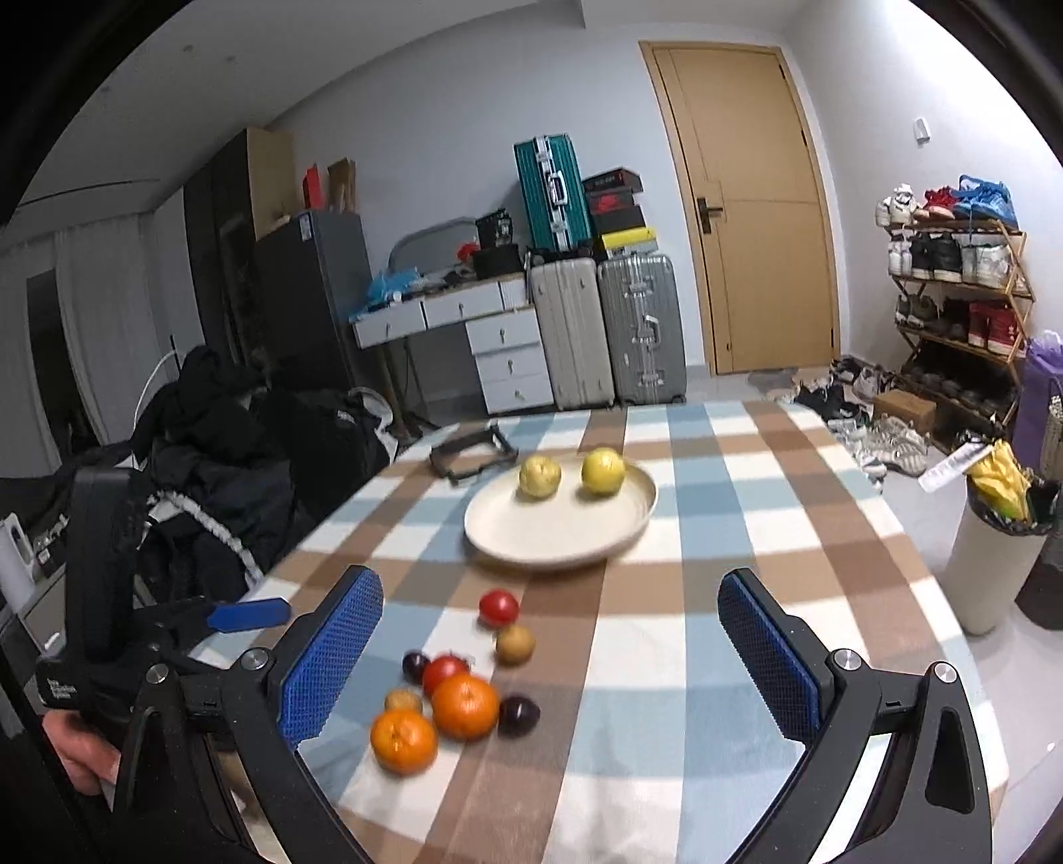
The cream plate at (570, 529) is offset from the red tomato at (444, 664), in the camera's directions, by 91mm right, 67mm up and 164mm forward.
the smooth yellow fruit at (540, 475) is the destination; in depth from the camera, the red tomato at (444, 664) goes farther
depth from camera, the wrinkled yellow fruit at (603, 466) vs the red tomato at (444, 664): farther
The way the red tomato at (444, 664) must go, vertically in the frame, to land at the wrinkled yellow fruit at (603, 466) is up.
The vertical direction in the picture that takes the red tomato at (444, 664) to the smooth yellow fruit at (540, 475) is up.
